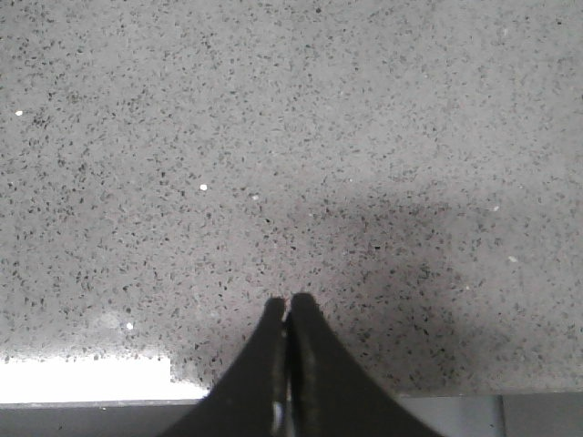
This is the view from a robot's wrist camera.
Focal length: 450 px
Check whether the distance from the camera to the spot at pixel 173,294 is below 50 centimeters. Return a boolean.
True
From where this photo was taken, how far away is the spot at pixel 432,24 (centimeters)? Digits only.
27.0
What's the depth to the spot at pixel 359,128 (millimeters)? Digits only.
253
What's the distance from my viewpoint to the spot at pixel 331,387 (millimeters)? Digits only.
73
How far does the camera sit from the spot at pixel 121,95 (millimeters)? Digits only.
248
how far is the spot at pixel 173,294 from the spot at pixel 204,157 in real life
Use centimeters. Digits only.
7.4
